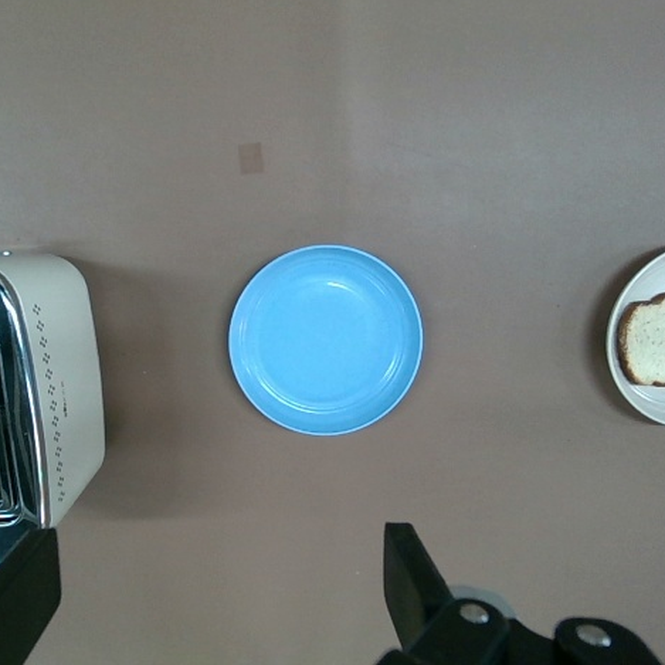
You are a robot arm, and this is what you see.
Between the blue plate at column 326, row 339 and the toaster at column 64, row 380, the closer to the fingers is the toaster.
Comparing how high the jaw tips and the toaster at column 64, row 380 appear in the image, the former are lower.
